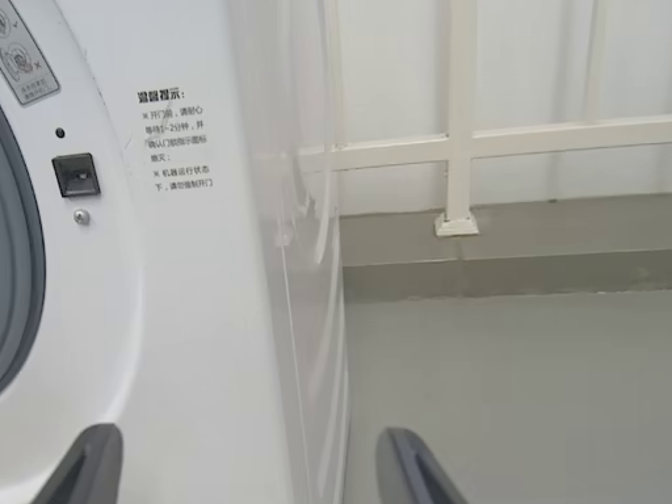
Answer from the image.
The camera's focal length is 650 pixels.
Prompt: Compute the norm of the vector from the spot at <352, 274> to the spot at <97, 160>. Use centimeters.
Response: 81.9cm

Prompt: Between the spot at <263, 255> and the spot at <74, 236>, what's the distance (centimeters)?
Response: 10.7cm

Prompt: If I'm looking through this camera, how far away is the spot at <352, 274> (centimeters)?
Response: 111.9cm

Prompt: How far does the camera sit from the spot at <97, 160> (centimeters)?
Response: 31.8cm

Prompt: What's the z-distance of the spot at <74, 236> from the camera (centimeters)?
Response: 33.7cm

